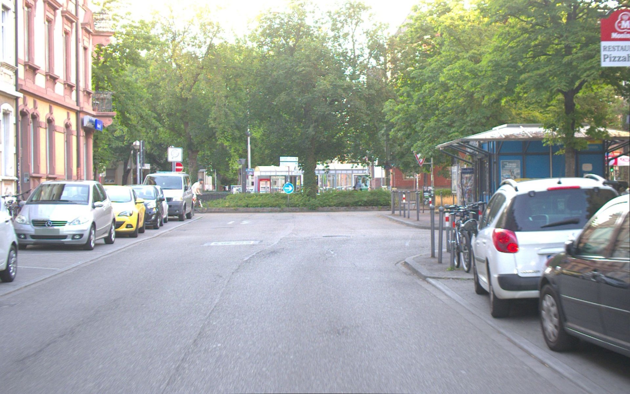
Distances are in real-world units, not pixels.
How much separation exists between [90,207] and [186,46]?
35.9 m

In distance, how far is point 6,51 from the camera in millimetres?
34476

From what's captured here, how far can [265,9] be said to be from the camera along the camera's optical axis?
2419 inches

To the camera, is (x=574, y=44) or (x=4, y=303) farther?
(x=574, y=44)

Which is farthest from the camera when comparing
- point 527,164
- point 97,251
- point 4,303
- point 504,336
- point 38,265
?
point 527,164

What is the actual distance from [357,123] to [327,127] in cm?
169

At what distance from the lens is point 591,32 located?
31.4 meters

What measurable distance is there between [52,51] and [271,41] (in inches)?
1014

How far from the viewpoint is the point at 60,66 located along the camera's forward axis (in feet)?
141

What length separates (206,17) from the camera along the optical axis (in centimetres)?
6119

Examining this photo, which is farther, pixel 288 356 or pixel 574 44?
pixel 574 44

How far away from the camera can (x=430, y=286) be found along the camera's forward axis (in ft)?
55.7

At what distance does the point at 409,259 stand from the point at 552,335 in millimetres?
12176

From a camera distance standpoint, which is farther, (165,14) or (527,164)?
(165,14)

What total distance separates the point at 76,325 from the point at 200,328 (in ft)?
4.89

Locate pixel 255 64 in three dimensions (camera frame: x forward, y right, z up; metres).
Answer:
(65.40, -3.32, 7.43)

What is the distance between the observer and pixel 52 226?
2510cm

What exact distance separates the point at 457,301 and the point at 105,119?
36.2 metres

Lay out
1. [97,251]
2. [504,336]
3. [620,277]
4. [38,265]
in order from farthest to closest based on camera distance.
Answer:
[97,251]
[38,265]
[504,336]
[620,277]

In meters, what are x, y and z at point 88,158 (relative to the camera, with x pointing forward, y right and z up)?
(47.51, -9.49, 1.44)

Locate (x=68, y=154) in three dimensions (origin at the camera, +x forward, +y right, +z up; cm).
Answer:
(4372, -949, 148)

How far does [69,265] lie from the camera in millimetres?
21108

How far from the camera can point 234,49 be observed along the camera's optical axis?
202 feet
